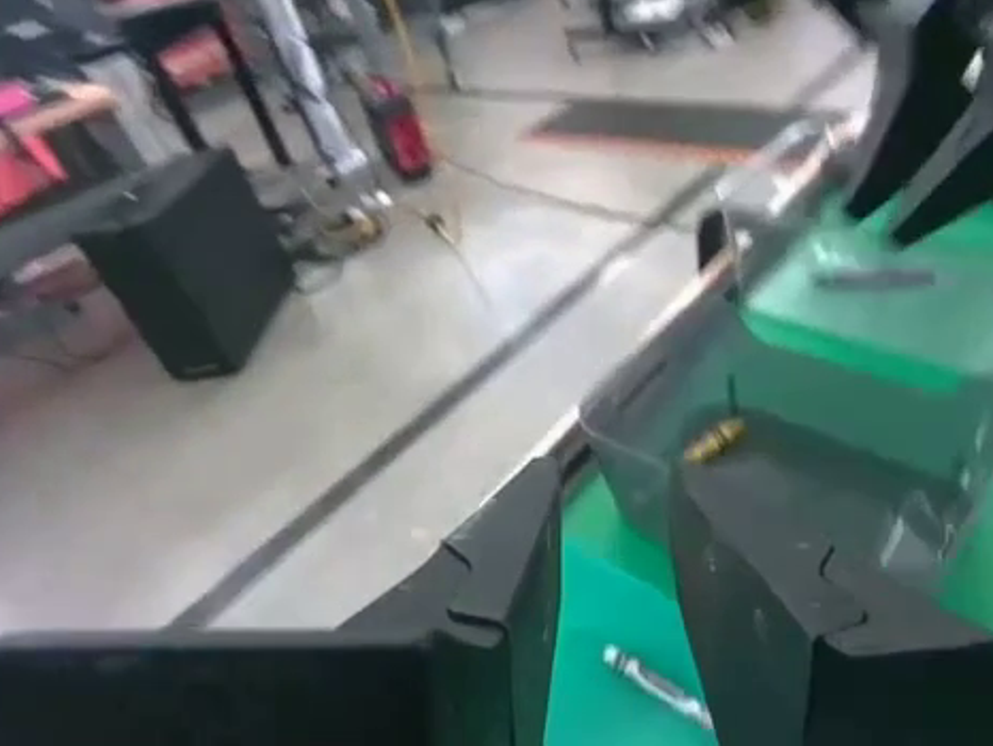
In the approach direction, what's the distance between the fingertips and the silver crayon @ <653, 683>?
A) 48 mm
B) 166 mm
C) 89 mm
Answer:
B
My fingers vs the silver crayon @ <653, 683>: how far apart, left to right?
A) left by 38 mm
B) right by 38 mm
Answer:
B
Should the arm shift up or down, in the image from its camera, to be aimed at the silver crayon @ <653, 683>?
A) up
B) down
Answer:
B
